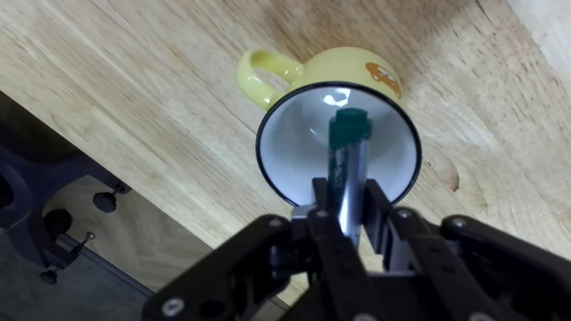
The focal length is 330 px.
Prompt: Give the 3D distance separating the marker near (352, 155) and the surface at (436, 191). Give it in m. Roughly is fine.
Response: 0.18

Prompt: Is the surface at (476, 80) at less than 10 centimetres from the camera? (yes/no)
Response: No.

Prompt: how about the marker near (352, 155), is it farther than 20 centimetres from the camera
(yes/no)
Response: No.

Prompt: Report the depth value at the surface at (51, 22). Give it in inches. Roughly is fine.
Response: 11

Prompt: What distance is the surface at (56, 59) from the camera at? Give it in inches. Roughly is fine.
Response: 12

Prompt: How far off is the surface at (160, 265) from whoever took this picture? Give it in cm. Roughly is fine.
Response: 178

